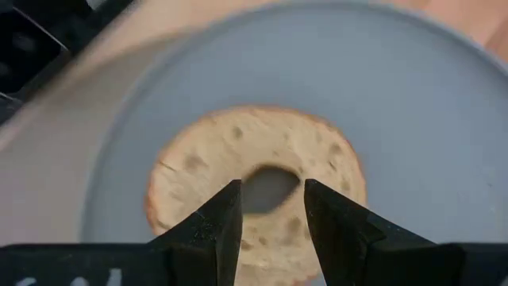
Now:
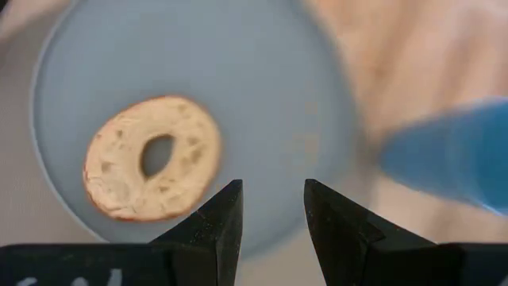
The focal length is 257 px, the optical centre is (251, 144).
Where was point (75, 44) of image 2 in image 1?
[170, 90]
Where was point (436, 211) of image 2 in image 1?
out of view
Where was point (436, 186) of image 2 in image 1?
out of view
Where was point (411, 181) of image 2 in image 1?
out of view
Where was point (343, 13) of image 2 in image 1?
out of view
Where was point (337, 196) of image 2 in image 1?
on the gripper
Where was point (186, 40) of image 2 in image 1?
[322, 111]
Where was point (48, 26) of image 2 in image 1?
[144, 61]
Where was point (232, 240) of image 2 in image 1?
on the gripper
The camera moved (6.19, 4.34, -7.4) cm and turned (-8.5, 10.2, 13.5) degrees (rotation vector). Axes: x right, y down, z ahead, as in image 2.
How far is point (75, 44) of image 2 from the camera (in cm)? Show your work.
Match in image 1: (170, 90)
Lens distortion: small
With the camera's turn undone = (170, 90) rotated by (8.5, -10.2, -13.5) degrees = (95, 72)
Disparity in y = 72 − 44 = 28 px
Pixels from centre = 72 − 144 = -72 px
Depth = (focal length × move down − pixels from centre × move ahead) ÷ disparity = (257 × 4.34 − (-72) × (-7.4)) ÷ 28 = (1115.38 − 532.8) ÷ 28 = 582.58 ÷ 28 = 20.8 cm
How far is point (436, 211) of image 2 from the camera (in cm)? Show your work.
Match in image 1: out of view, so can't triangulate
Estimated depth ≈ 26.6 cm
